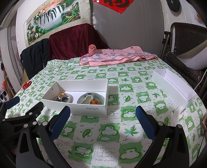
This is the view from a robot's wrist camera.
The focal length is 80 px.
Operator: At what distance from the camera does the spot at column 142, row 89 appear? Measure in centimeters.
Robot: 23.3 centimeters
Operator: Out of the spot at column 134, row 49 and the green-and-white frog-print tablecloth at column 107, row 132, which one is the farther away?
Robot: the spot at column 134, row 49
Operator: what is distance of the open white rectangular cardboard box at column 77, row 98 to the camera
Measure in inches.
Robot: 9.2 inches
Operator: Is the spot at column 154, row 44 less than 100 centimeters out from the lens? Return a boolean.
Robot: true
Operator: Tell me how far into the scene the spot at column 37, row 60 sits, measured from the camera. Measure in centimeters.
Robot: 68.3 centimeters
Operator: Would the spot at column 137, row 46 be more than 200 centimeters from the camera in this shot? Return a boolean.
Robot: false
